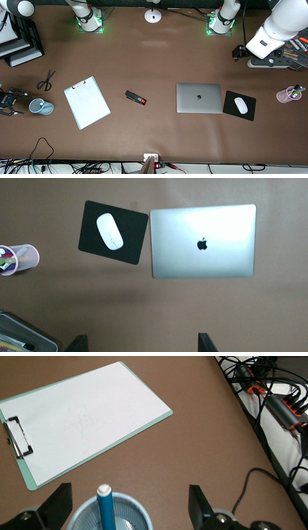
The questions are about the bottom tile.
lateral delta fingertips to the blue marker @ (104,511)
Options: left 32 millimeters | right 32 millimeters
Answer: left 32 millimeters
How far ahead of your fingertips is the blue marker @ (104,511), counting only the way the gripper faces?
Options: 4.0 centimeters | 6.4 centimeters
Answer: 4.0 centimeters
